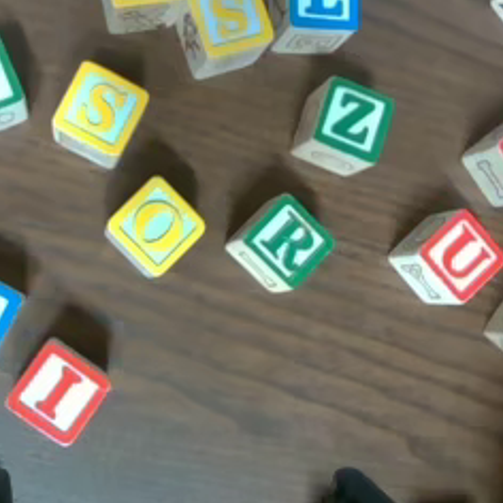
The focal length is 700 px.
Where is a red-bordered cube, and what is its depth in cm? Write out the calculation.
Location: (60, 391)
Edges: (35, 428), (84, 358)
Apparent size = √((84 - 35)² + (428 - 358)²) = 85 px
True size ≈ 3.2 cm
Depth = focal length · true size / apparent size = 700 · 3.2 / 85 = 26.4 cm
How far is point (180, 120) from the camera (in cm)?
30.8
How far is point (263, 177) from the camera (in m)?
0.312
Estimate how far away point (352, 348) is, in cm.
31.4
